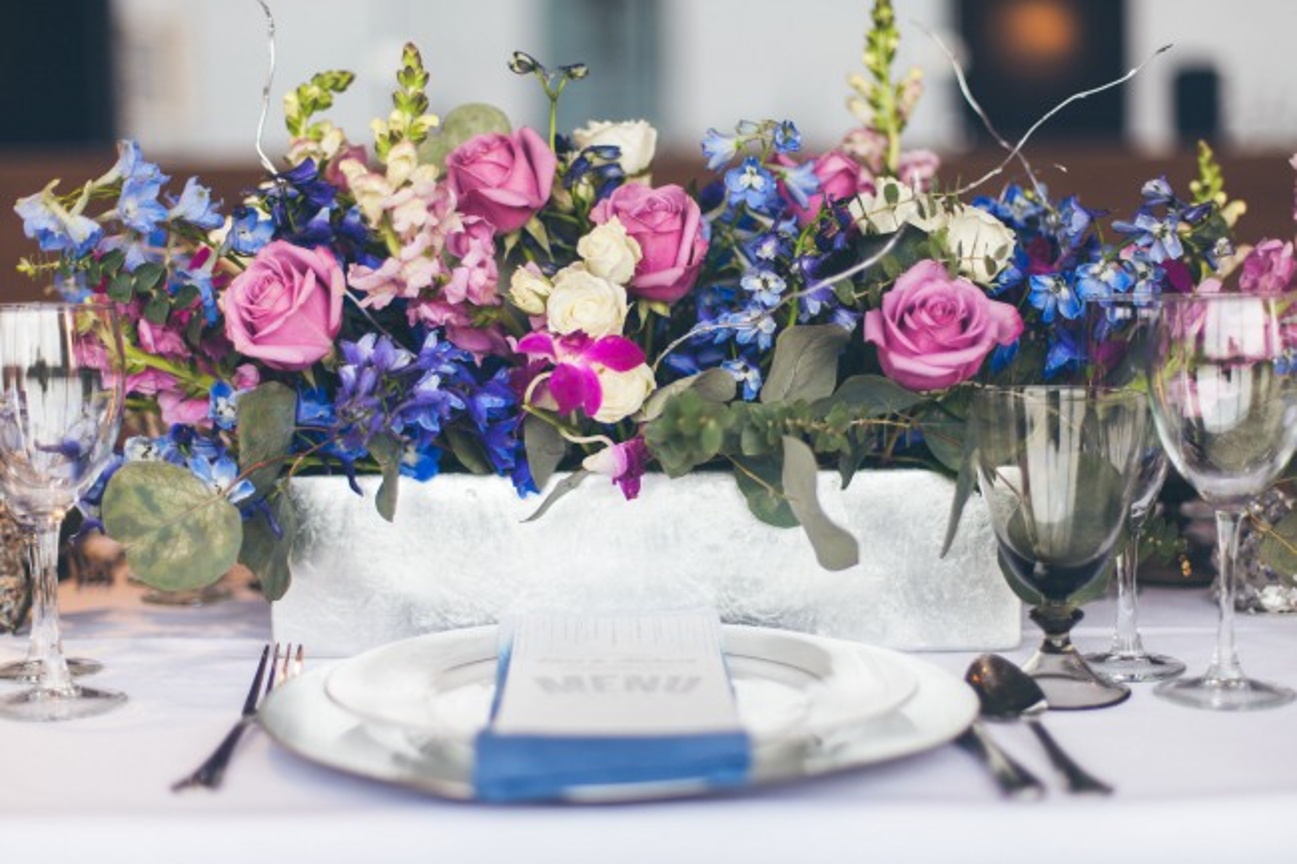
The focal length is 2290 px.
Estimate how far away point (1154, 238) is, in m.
1.267
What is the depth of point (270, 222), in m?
1.250
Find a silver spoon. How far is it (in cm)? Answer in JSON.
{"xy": [1026, 707], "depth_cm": 107.5}
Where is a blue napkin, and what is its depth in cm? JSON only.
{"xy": [599, 757], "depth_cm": 94.0}
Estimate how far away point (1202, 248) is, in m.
1.320
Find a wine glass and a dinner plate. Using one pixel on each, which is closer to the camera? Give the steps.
Wine glass: at (1150, 473), depth ~ 118.3 cm
Dinner plate: at (775, 753), depth ~ 97.7 cm
Comparison: 97.7 < 118.3
Answer: dinner plate
